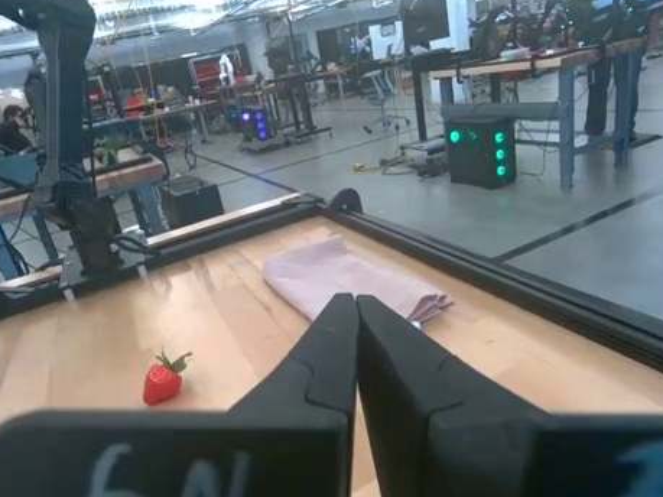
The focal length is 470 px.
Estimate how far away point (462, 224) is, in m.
3.07
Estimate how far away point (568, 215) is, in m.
2.86
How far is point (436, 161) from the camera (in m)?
4.24
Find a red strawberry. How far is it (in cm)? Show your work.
Location: (162, 379)
Endpoints: (148, 371), (181, 382)
Size in pixels = √((181 − 148)² + (382 − 371)²) = 35 px
Real size ≈ 3.1 cm
Distance = focal length × real size / size in pixels = 470 × 3.1 / 35 = 41.6 cm
